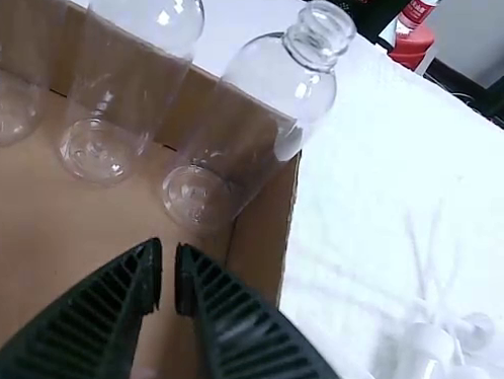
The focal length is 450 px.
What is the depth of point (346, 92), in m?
0.380
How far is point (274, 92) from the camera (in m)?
0.168
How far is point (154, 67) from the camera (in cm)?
17.6
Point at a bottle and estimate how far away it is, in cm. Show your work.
Position in the image: (271, 96)
Opposite edges: (216, 85), (301, 146)
Span in pixels = √((301 - 216)² + (146 - 85)²) = 105 px
Physical span ≈ 4.3 cm
Depth = focal length × physical span / span in pixels = 450 × 4.3 / 105 = 18.4 cm
